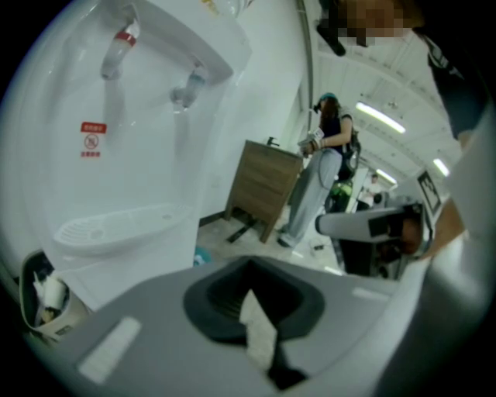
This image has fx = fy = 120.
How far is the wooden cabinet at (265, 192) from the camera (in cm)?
96.6
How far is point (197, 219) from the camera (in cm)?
26.5
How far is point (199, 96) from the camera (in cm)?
16.3
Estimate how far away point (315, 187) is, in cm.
92.2
